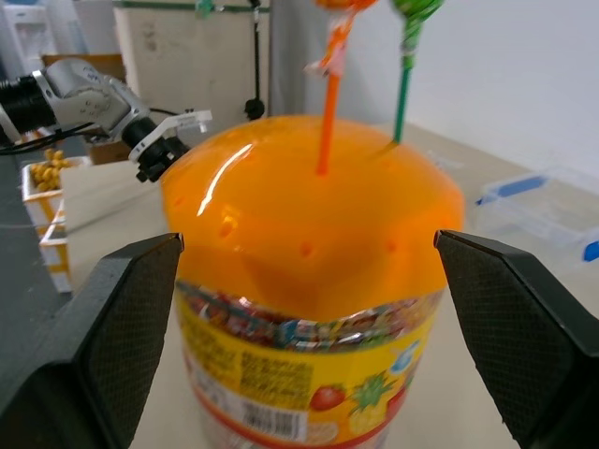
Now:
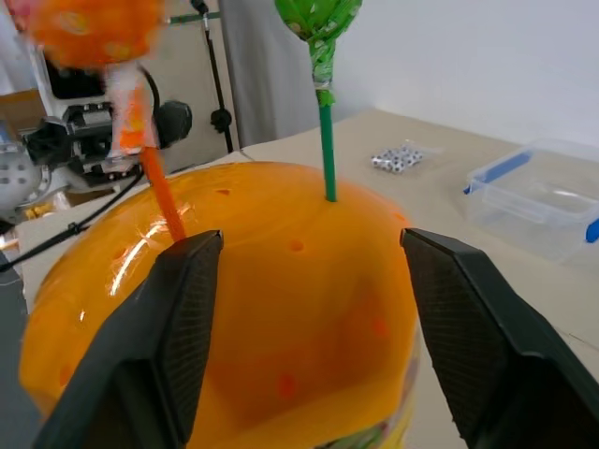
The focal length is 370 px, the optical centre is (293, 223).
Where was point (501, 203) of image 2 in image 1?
[510, 215]
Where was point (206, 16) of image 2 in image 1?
[257, 9]
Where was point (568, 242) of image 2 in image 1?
[566, 259]
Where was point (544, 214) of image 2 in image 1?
[548, 230]
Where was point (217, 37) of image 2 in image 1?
[264, 31]
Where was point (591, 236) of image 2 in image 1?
[590, 255]
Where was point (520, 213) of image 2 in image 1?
[526, 226]
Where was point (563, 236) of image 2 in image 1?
[563, 252]
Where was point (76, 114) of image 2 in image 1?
moved
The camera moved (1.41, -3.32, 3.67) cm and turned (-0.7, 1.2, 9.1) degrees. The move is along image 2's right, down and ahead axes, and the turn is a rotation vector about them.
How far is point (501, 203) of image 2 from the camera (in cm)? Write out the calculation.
Match in image 1: (510, 215)
Lens distortion: small
Corrected for the turn = (510, 215) rotated by (0.7, -1.2, -9.1) degrees = (496, 177)
Disparity in y = 177 - 203 = -26 px
Pixels from centre = 177 - 223 = -46 px
Depth = (focal length * move down - pixels from centre * move ahead) / disparity = (370 * (-3.32) - (-46) * 3.67) / (-26) = (-1228.4 - (-168.82)) / (-26) = -1059.58 / (-26) = 40.8 cm
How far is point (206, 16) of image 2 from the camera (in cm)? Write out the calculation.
Match in image 1: (257, 9)
Lens distortion: small
Corrected for the turn = (257, 9) rotated by (0.7, -1.2, -9.1) degrees = (215, 11)
Disparity in x = 215 - 206 = 9 px, too small to triangulate
Depth ~ 95.4 cm
